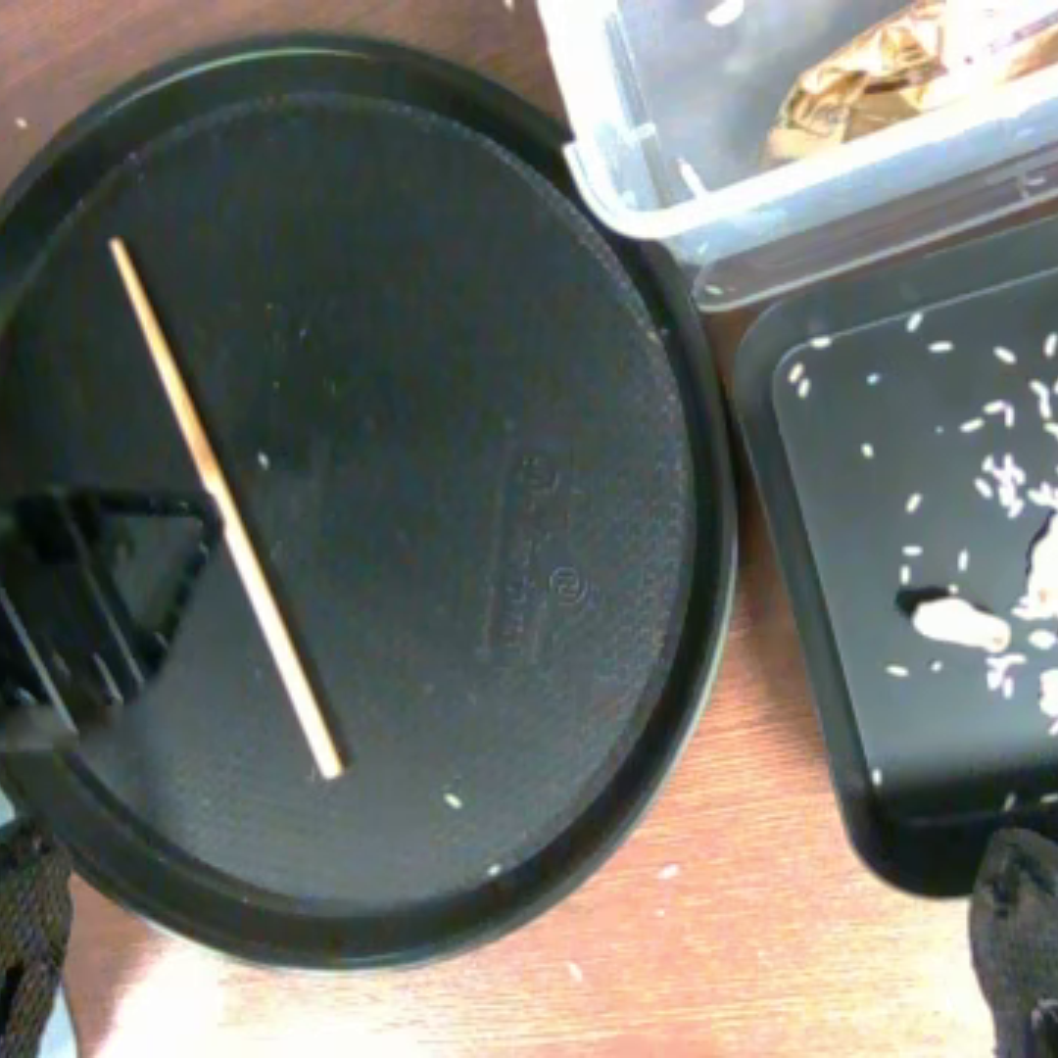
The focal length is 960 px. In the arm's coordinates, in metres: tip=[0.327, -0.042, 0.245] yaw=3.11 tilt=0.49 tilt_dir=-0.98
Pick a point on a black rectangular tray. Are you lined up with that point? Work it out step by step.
Black rectangular tray: at (944, 750)
Where the gripper would land: (727, 607)
Gap right in the image: about 0.071 m
Gap up in the image: about -0.048 m
Image right, in the arm's axes = (cos(yaw), sin(yaw)) = (cos(3.11), sin(3.11)) = (-1.000, 0.032)
Image up, in the arm's axes = (-sin(yaw), cos(yaw)) = (-0.032, -1.000)
Move = gap right * image right + gap up * image up = 0.071 * (-1.000, 0.032) + (-0.048) * (-0.032, -1.000) = (-0.069, 0.050) m
Target = tip + move = (0.327, -0.042) + (-0.069, 0.050) = (0.258, 0.008) m
Length of the move = sqrt((-0.069)^2 + 0.050^2) = 0.085 m
Lined up (within 0.02 m)? 0.085 >= 0.02, so no
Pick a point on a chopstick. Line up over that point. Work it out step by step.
Chopstick: at (245, 559)
Where the gripper would land: (727, 607)
Gap right in the image: about -0.196 m
Gap up in the image: about 0.009 m
Image right, in the arm's axes = (cos(yaw), sin(yaw)) = (cos(3.11), sin(3.11)) = (-1.000, 0.032)
Image up, in the arm's axes = (-sin(yaw), cos(yaw)) = (-0.032, -1.000)
Move = gap right * image right + gap up * image up = -0.196 * (-1.000, 0.032) + 0.009 * (-0.032, -1.000) = (0.196, -0.015) m
Target = tip + move = (0.327, -0.042) + (0.196, -0.015) = (0.523, -0.057) m
Length of the move = sqrt(0.196^2 + (-0.015)^2) = 0.197 m
Already lined up (within 0.02 m)? 0.197 >= 0.02, so no
